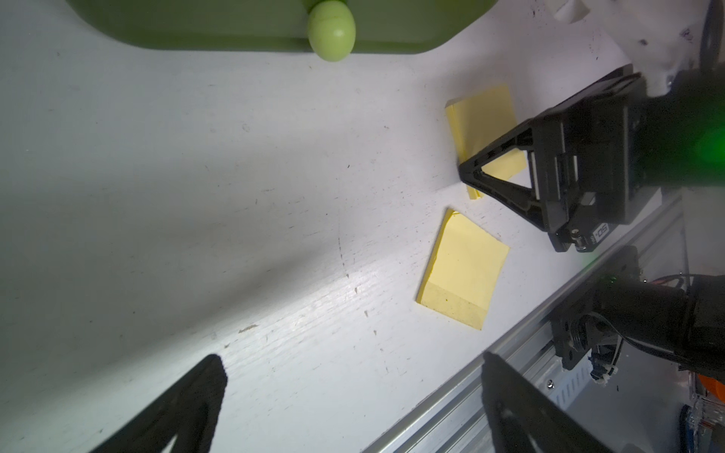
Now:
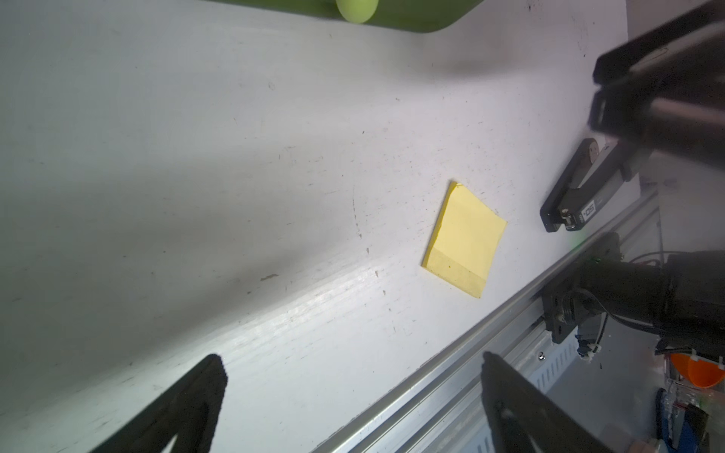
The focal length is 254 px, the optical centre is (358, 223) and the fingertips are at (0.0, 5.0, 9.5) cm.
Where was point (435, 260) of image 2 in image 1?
[430, 295]
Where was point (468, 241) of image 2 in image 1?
[466, 270]
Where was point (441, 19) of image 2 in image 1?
[433, 39]
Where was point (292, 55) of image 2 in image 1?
[267, 94]
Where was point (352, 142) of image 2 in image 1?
[336, 177]
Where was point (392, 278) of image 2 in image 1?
[383, 316]
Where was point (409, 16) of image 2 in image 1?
[393, 41]
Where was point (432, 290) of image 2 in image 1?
[428, 325]
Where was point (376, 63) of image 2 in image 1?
[361, 92]
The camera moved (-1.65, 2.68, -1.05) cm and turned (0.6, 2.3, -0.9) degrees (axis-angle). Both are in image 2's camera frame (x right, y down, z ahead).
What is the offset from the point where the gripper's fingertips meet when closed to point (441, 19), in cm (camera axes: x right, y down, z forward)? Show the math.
In image 1: (433, 39)
Lens distortion: small
Corrected for the turn = (433, 39) rotated by (-0.6, -2.3, 0.9) degrees = (424, 46)
Shift in y = 46 - 19 = 27 px
Pixels from centre = 46 - 223 = -177 px
Depth = (focal length * move down - pixels from centre * move ahead) / shift = (254 * 2.68 - (-177) * (-1.05)) / 27 = (680.72 - 185.85) / 27 = 494.87 / 27 = 18.3 cm
Right of the camera ≈ 6.0 cm
Down from the camera ≈ -13.8 cm
From the fingertips = (right, down, depth) - fingertips = (6.0, -13.8, 18.3) - (0.0, 5.0, 9.5) = (6.0, -18.8, 8.8) cm
Is that point where the fingertips would close? no
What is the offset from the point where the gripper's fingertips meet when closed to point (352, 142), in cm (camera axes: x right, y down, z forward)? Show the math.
In image 1: (336, 177)
Lens distortion: small
Corrected for the turn = (336, 177) rotated by (-0.6, -2.3, 0.9) degrees = (326, 179)
Shift in y = 179 - 142 = 37 px
Pixels from centre = 179 - 223 = -44 px
Depth = (focal length * move down - pixels from centre * move ahead) / shift = (254 * 2.68 - (-44) * (-1.05)) / 37 = (680.72 - 46.2) / 37 = 634.52 / 37 = 17.1 cm
Right of the camera ≈ -0.5 cm
Down from the camera ≈ -5.2 cm
From the fingertips = (right, down, depth) - fingertips = (-0.5, -5.2, 17.1) - (0.0, 5.0, 9.5) = (-0.5, -10.2, 7.6) cm
Is that point where the fingertips would close? no
